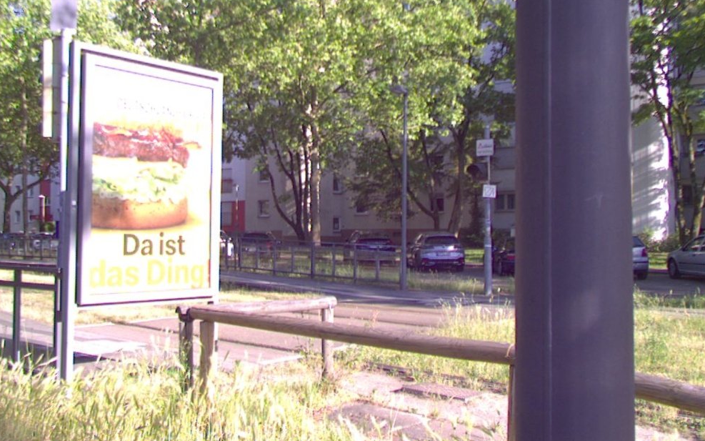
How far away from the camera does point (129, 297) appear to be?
18.0 feet

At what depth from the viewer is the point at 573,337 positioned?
873 cm

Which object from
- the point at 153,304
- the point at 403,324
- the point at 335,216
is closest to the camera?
the point at 153,304

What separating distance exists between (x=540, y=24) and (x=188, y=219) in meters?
4.37

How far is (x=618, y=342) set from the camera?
8.61 meters

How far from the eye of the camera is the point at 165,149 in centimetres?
579

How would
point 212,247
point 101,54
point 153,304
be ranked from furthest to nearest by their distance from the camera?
point 212,247 → point 153,304 → point 101,54

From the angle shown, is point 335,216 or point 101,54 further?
point 335,216

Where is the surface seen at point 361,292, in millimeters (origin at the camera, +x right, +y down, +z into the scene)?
(186, 1579, 16088)

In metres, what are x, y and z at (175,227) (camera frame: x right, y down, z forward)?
(-1.48, 0.06, 5.86)

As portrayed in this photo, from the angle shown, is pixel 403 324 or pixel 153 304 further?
pixel 403 324

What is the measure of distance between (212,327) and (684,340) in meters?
6.23

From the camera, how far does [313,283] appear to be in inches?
707

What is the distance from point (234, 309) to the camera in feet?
16.8

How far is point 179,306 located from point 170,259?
108 cm

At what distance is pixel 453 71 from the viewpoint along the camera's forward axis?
2695 cm

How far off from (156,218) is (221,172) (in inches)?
32.4

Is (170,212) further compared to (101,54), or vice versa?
(170,212)

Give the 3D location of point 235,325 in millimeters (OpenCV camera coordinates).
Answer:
(-1729, 1502, 10389)

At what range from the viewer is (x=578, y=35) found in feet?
6.48

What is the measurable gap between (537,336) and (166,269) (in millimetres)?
4765

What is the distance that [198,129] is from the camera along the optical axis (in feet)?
20.0

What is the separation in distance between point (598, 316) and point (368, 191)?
34499mm
